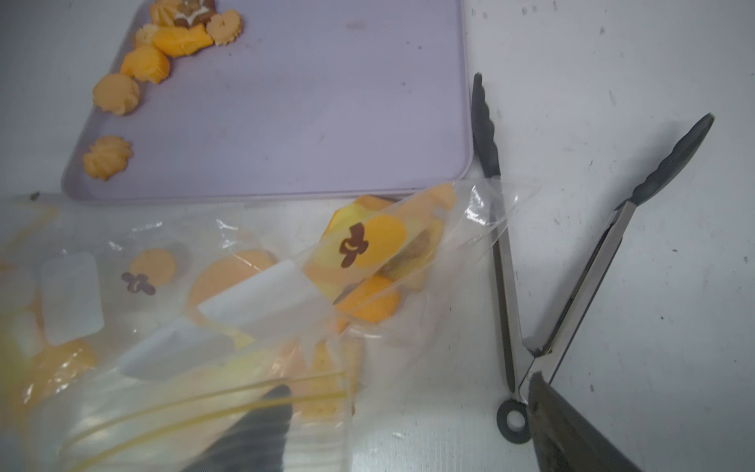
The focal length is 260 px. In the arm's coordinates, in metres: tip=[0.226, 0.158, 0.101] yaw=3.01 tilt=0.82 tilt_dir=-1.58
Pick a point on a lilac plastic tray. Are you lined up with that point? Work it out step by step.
Lilac plastic tray: pixel (326, 107)
Going straight down, the gripper lands at: (406, 371)
Gap right in the picture ≈ -0.076 m
Gap up in the picture ≈ 0.221 m
Picture right, in the arm's axes = (cos(yaw), sin(yaw)) = (cos(3.01), sin(3.01)) = (-0.991, 0.131)
Picture up, in the arm's axes = (-sin(yaw), cos(yaw)) = (-0.131, -0.991)
Move = gap right × picture right + gap up × picture up = -0.076 × (-0.991, 0.131) + 0.221 × (-0.131, -0.991) = (0.046, -0.229) m
Goal = tip + move = (0.226, 0.158) + (0.046, -0.229) = (0.272, -0.071) m
Length of the move = √(0.046² + (-0.229)²) = 0.234 m
Lined up (within 0.02 m)? 0.234 ≥ 0.02, so no
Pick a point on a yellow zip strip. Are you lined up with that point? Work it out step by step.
Yellow zip strip: pixel (263, 404)
Going straight down, the gripper lands at: (406, 371)
Gap right in the picture ≈ -0.037 m
Gap up in the picture ≈ -0.001 m
Picture right, in the arm's axes = (cos(yaw), sin(yaw)) = (cos(3.01), sin(3.01)) = (-0.991, 0.131)
Picture up, in the arm's axes = (-sin(yaw), cos(yaw)) = (-0.131, -0.991)
Move = gap right × picture right + gap up × picture up = -0.037 × (-0.991, 0.131) + (-0.001) × (-0.131, -0.991) = (0.037, -0.004) m
Goal = tip + move = (0.226, 0.158) + (0.037, -0.004) = (0.263, 0.154) m
Length of the move = √(0.037² + (-0.004)²) = 0.037 m
Lined up (within 0.02 m)? 0.037 ≥ 0.02, so no
